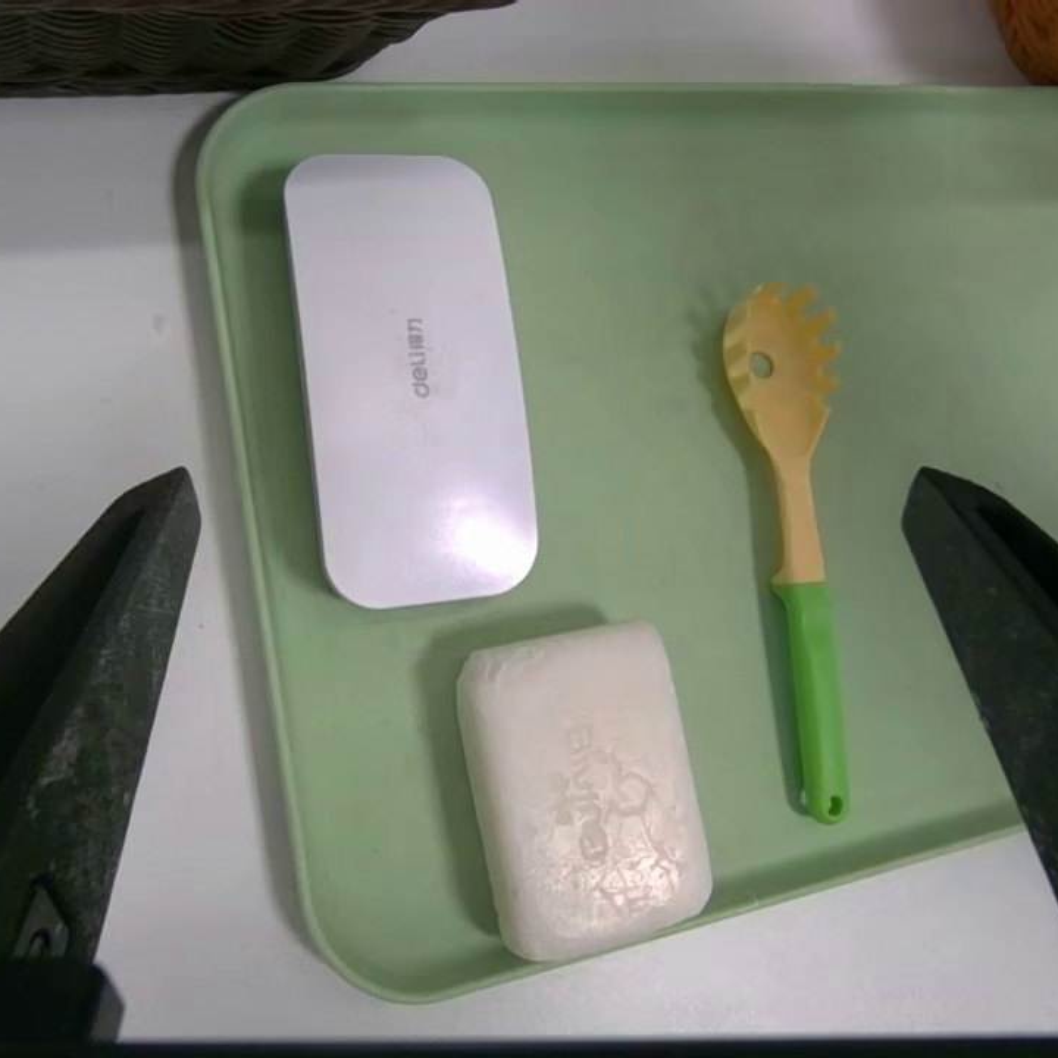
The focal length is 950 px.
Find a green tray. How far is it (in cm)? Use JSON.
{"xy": [1005, 222], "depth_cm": 36.8}
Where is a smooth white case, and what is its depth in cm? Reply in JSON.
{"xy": [412, 382], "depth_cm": 26.0}
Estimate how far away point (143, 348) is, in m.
0.28
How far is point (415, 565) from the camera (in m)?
0.26
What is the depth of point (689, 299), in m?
0.33
